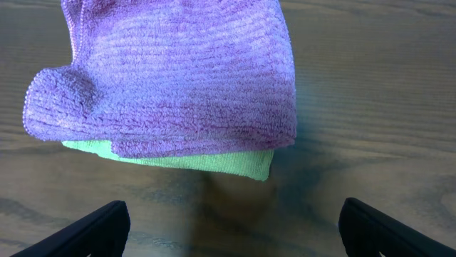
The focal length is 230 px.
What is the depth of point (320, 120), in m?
0.21
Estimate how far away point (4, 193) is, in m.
0.19
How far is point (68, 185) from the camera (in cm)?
19.4
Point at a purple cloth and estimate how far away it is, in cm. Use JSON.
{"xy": [174, 86], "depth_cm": 15.1}
